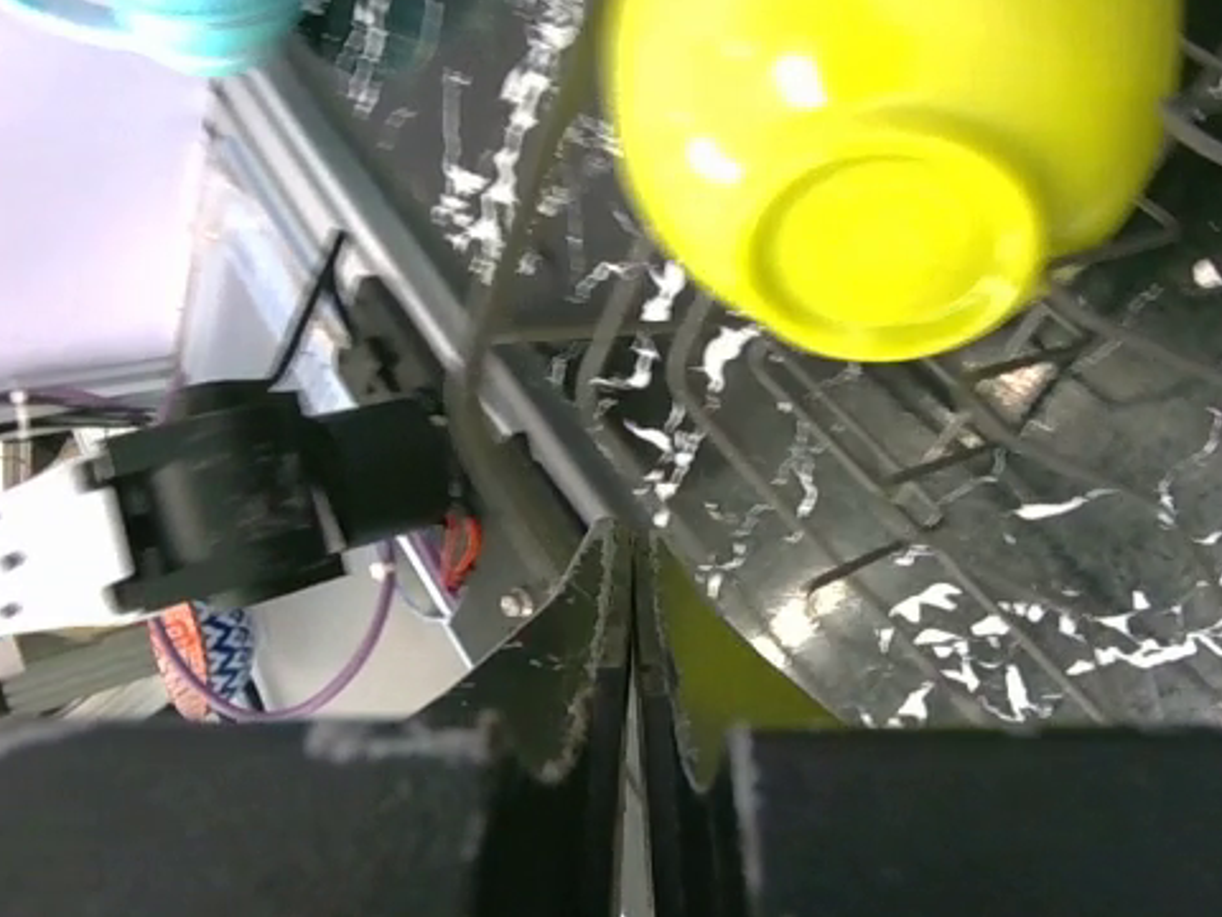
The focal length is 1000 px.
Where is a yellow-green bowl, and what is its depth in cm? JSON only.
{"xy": [897, 21], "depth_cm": 15.2}
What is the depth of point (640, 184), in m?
0.194
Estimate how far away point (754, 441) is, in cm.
33.9
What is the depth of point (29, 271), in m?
0.629
